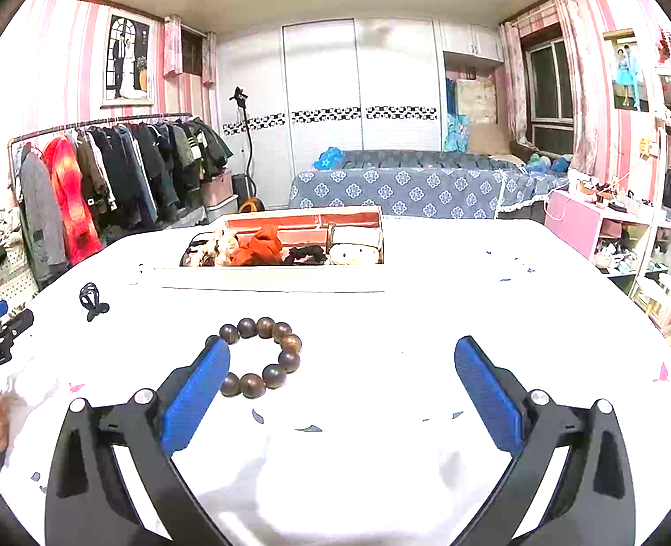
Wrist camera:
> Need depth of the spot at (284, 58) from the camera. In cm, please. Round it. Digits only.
265
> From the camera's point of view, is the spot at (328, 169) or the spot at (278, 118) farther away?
spot at (278, 118)
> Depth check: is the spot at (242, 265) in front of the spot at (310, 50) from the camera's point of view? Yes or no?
Yes
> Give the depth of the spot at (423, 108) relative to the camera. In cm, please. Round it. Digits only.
284
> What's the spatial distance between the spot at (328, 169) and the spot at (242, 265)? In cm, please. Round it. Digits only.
235
